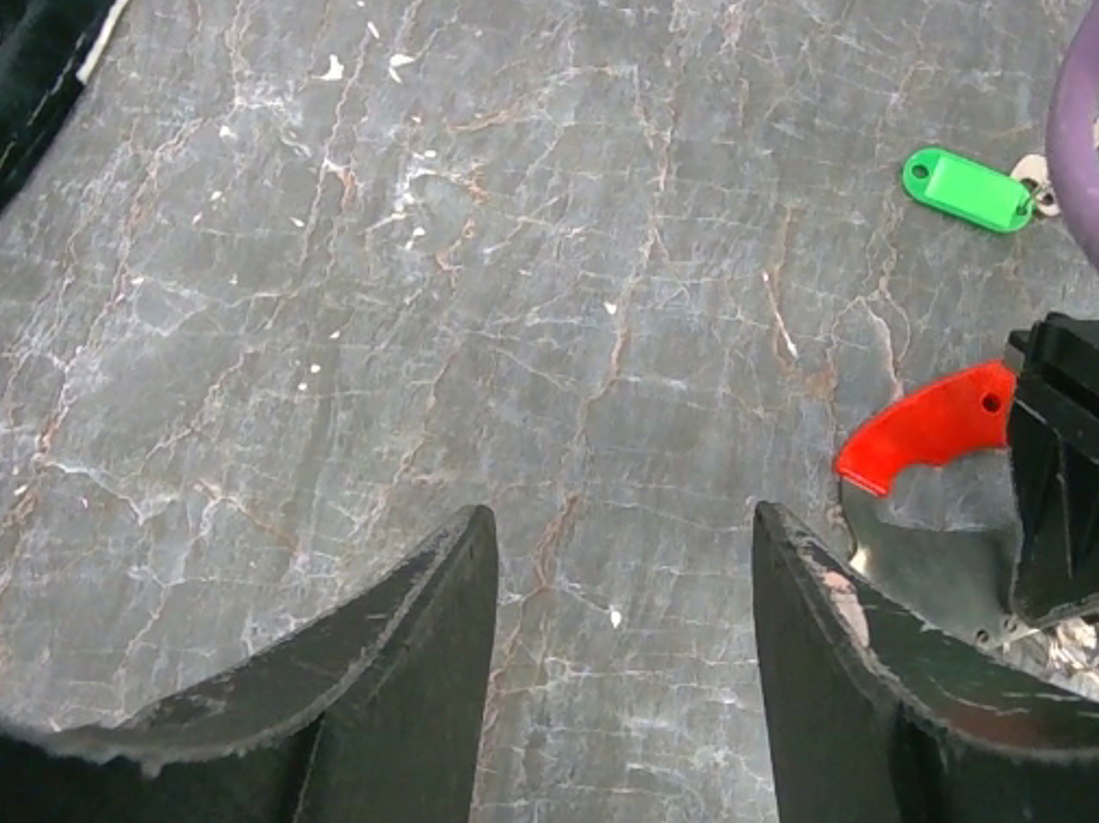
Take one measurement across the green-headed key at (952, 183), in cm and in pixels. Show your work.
Physical size: about 4.9 cm
Edge pixels: (906, 165), (1031, 215)
Apparent size = sqrt((1031 - 906)^2 + (215 - 165)^2) = 135 px
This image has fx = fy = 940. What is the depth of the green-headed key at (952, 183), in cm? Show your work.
Depth = focal length * physical size / apparent size = 940 * 4.9 / 135 = 34.1 cm
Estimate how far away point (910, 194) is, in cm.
34.5
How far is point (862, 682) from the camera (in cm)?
8.0
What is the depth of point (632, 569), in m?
0.306
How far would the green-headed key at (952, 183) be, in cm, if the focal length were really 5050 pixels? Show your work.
Depth = focal length * physical size / apparent size = 5050 * 4.9 / 135 = 183.3 cm
